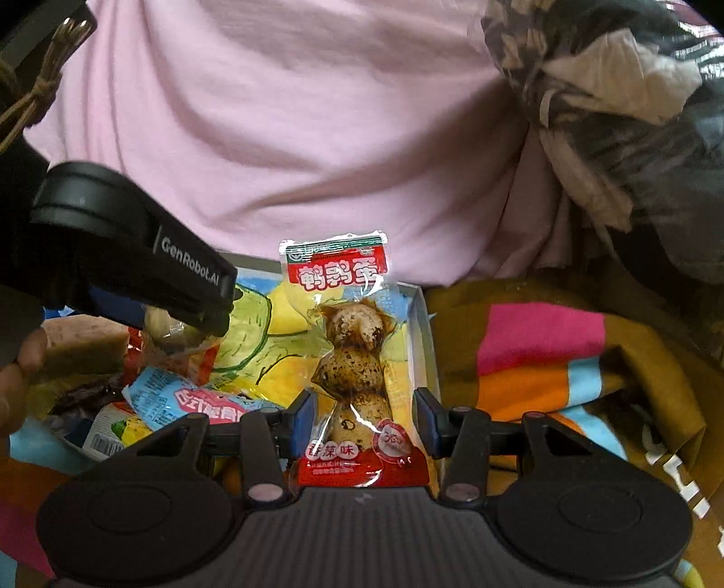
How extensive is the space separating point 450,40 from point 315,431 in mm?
451

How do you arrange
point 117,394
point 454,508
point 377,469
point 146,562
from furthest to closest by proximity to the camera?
1. point 117,394
2. point 377,469
3. point 454,508
4. point 146,562

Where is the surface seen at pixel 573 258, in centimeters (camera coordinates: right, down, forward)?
(26.7, -7.4, 36.8)

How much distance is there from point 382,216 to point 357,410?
278 millimetres

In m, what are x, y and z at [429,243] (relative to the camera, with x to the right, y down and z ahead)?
(0.073, -0.081, 0.369)

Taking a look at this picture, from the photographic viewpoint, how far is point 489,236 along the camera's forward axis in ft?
1.254

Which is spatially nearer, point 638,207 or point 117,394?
point 117,394

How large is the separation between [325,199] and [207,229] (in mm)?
136

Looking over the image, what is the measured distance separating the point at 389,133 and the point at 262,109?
147 millimetres

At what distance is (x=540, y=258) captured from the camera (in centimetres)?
36.4

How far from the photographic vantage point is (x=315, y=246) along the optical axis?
0.181 m

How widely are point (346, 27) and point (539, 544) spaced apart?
46.2 centimetres

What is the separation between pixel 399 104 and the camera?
0.337 meters

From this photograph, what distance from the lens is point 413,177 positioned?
368mm

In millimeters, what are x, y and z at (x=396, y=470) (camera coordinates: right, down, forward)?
(13, 61, 122)

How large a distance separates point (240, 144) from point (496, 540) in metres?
0.391

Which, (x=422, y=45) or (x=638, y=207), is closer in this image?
(x=638, y=207)

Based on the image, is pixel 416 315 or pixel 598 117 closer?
pixel 598 117

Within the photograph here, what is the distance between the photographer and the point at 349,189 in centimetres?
35.4

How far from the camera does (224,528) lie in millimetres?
44

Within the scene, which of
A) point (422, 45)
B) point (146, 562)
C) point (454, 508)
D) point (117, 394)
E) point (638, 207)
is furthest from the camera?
point (422, 45)

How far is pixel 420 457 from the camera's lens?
0.418 ft

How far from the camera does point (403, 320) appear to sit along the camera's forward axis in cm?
32.7
